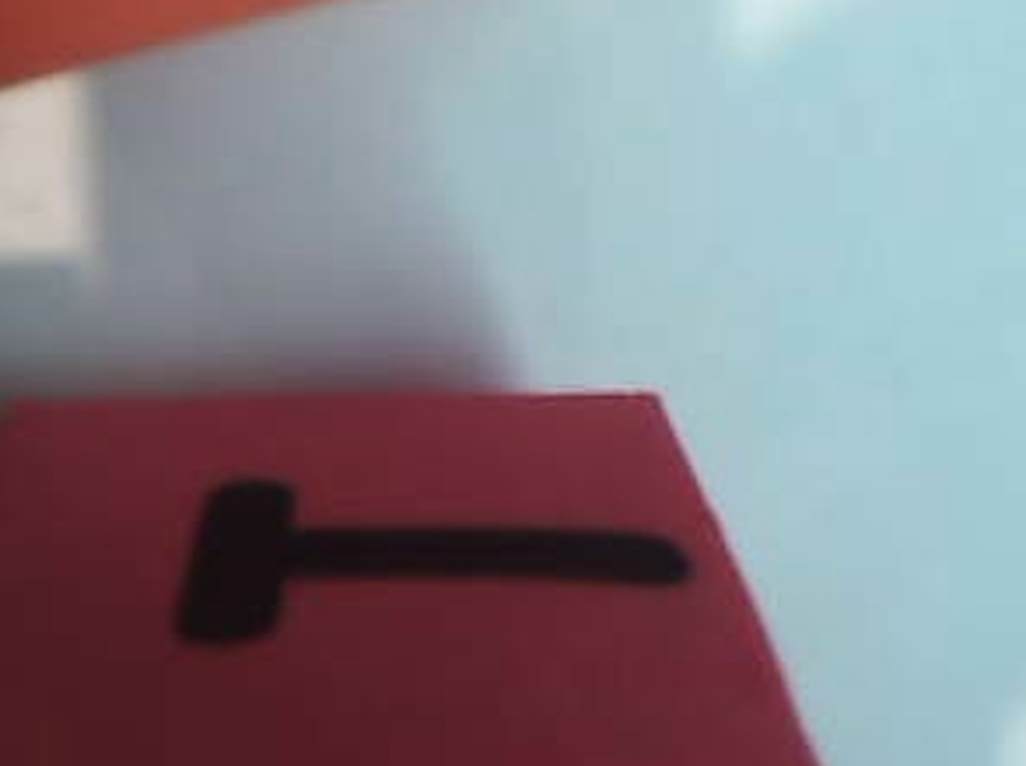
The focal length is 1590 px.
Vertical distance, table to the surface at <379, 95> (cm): 0.0
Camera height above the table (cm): 13.6
